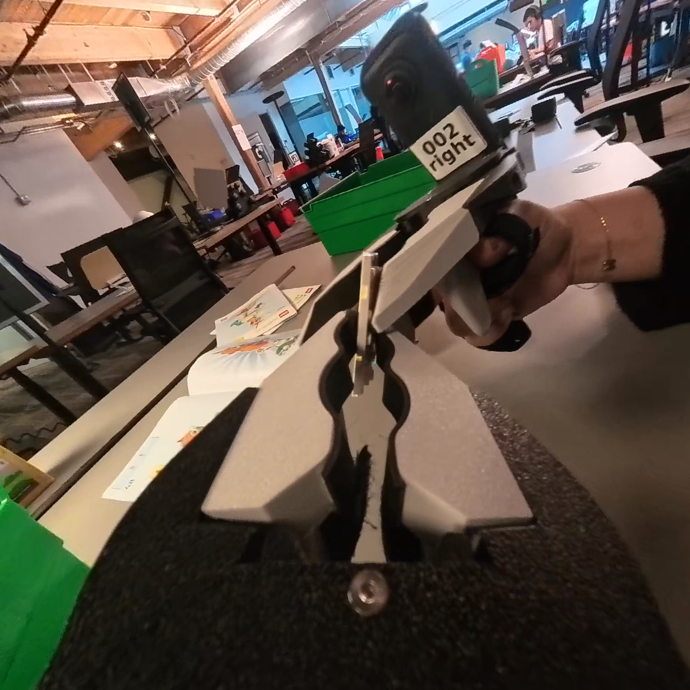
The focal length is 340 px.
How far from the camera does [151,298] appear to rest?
1.997m

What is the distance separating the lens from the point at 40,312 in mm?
4098

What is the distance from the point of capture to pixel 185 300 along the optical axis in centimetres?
215.6

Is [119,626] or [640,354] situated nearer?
[119,626]

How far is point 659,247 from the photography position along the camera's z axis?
0.206 metres

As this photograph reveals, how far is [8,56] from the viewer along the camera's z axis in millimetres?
4203

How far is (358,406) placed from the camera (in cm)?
27.0

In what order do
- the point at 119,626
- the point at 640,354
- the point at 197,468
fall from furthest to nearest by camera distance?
the point at 640,354
the point at 197,468
the point at 119,626

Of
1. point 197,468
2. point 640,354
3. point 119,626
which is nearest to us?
point 119,626

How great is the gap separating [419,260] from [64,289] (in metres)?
4.946

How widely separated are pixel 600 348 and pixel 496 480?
0.203m

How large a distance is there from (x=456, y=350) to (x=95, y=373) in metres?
4.401

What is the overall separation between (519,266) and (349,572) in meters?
0.157

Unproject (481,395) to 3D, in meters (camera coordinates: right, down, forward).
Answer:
(0.039, 0.014, 0.091)

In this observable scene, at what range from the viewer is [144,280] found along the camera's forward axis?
6.414 feet

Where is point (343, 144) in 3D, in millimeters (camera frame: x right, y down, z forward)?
(15, -2847, 4947)

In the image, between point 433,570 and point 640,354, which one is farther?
point 640,354

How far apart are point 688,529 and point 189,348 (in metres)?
0.603

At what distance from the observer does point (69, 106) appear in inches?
195.01

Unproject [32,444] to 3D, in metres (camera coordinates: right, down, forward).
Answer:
(-2.086, 0.678, 2.377)

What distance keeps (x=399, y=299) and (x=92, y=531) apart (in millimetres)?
331

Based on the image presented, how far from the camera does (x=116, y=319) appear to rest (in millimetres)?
2404
